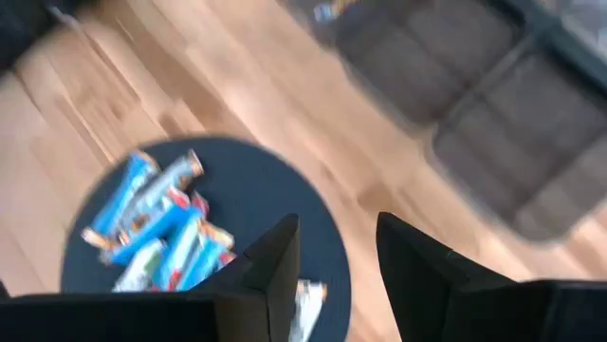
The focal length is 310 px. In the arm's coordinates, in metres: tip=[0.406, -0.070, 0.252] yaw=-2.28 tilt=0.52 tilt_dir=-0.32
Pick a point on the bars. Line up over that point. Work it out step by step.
Bars: pixel (162, 223)
Spot straight below the gripper: (364, 213)
Offset right in the image ~ -0.240 m
Offset up in the image ~ -0.014 m
Image right, in the arm's axes = (cos(yaw), sin(yaw)) = (cos(-2.28), sin(-2.28)) = (-0.651, -0.759)
Image up, in the arm's axes = (-sin(yaw), cos(yaw)) = (0.759, -0.651)
Move = offset right * image right + offset up * image up = -0.240 * (-0.651, -0.759) + (-0.014) * (0.759, -0.651) = (0.146, 0.191) m
Goal = tip + move = (0.406, -0.070) + (0.146, 0.191) = (0.552, 0.121) m
Length of the move = sqrt(0.146**2 + 0.191**2) = 0.240 m
Lined up before moving (within 0.02 m)? 0.240 >= 0.02, so no
